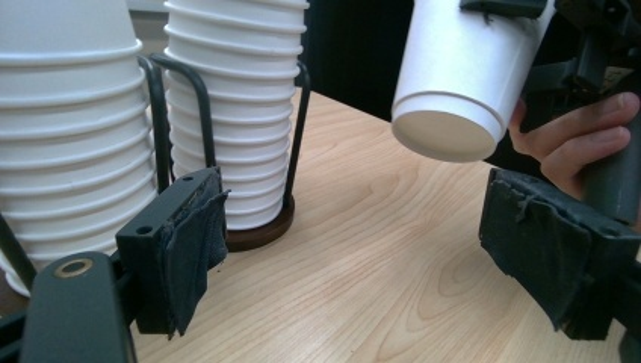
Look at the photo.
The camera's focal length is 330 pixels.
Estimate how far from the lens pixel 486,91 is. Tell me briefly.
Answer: About 166 mm from the camera.
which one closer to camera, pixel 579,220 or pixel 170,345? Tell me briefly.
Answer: Pixel 579,220 is in front.
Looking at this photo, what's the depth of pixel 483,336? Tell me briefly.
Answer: Roughly 206 mm from the viewpoint.
